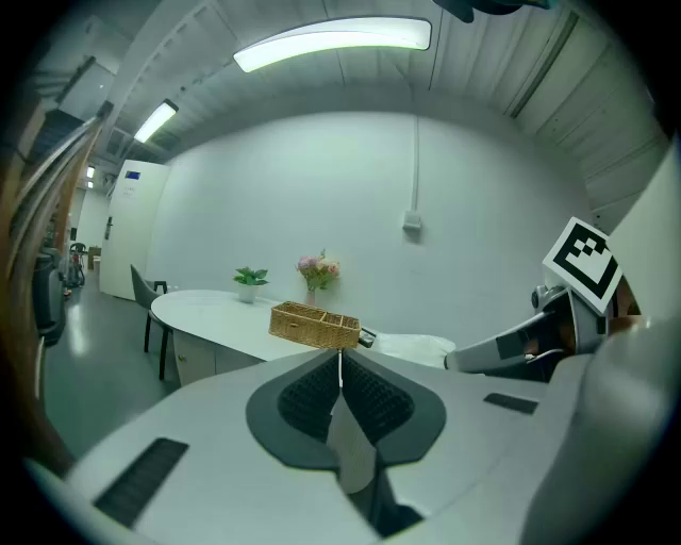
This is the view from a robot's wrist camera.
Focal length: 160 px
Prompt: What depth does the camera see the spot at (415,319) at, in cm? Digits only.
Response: 81.6

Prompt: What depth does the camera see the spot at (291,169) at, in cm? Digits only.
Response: 99.2

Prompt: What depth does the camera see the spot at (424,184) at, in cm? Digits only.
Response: 83.5

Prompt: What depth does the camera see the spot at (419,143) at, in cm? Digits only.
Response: 84.4

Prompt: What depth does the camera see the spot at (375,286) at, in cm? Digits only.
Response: 86.3

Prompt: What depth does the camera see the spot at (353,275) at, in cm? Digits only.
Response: 88.6

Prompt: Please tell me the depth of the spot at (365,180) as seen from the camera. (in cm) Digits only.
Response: 89.8

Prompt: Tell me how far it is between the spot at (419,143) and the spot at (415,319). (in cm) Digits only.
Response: 113.6

